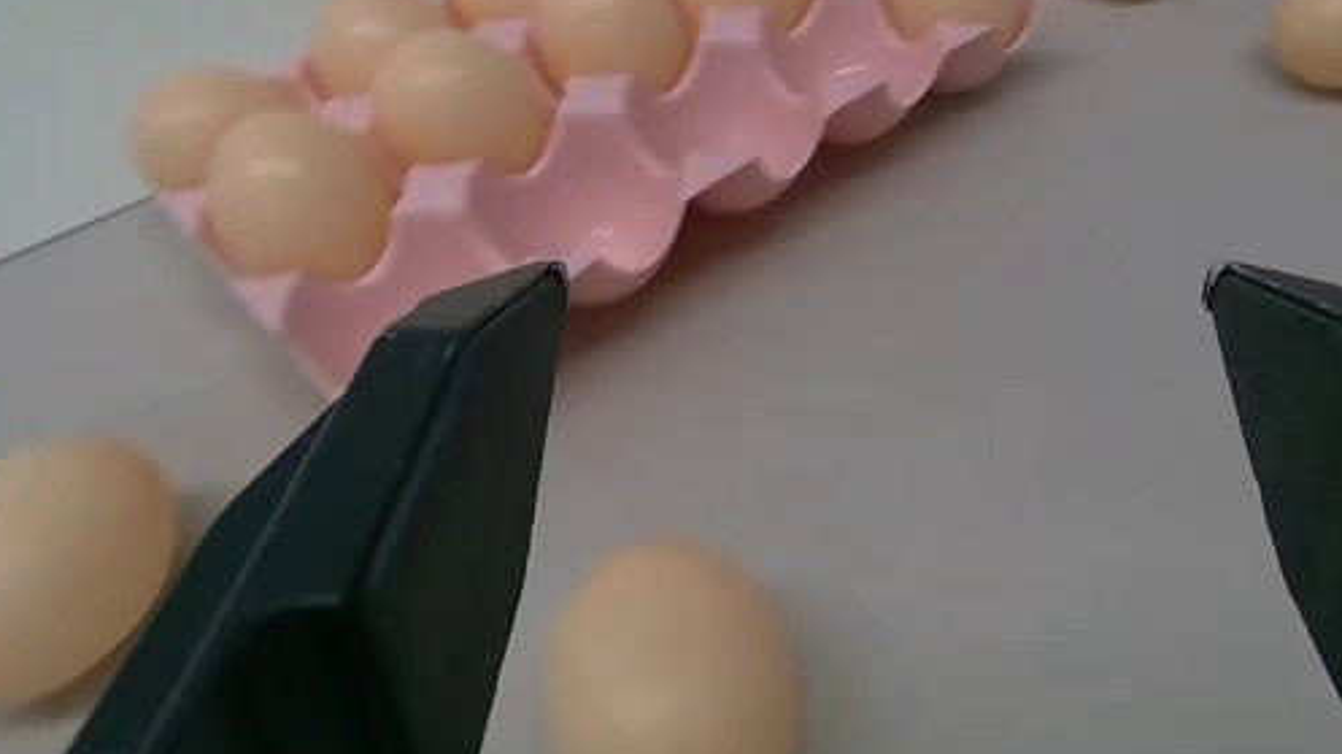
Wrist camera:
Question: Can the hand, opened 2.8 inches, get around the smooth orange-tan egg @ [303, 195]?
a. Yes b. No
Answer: a.

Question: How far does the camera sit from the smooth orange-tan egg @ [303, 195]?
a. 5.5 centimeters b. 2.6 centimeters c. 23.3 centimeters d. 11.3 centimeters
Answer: c.

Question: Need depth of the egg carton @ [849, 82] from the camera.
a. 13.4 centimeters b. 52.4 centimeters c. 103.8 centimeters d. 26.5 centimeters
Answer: d.

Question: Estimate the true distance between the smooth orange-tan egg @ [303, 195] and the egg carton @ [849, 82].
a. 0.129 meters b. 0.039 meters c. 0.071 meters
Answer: a.

